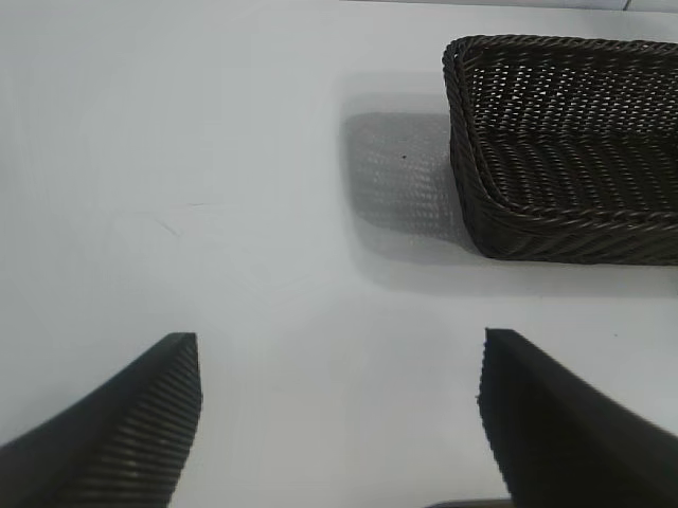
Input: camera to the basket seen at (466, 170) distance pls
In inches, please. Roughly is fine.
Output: Depth: 15 inches.
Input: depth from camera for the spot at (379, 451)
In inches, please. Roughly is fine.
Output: About 13 inches.
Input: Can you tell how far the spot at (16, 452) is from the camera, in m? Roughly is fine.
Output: Depth: 0.07 meters.
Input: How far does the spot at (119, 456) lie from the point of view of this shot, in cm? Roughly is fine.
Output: It's 8 centimeters away.
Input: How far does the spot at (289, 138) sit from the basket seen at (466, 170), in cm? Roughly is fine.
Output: ~19 centimeters
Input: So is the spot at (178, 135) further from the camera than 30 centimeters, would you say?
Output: yes
